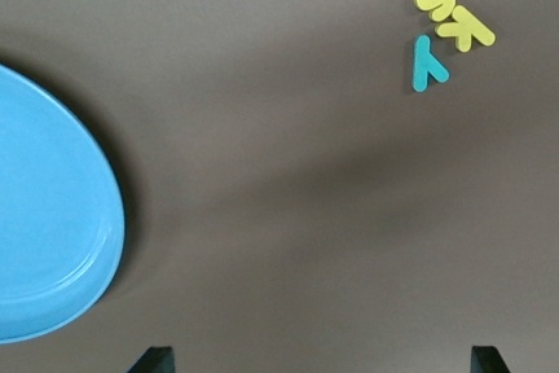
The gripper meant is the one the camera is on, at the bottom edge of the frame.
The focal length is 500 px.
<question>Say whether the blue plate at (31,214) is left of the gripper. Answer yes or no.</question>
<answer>yes</answer>
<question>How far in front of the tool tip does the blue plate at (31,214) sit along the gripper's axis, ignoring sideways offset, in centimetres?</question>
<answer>Roughly 15.7 centimetres.</answer>
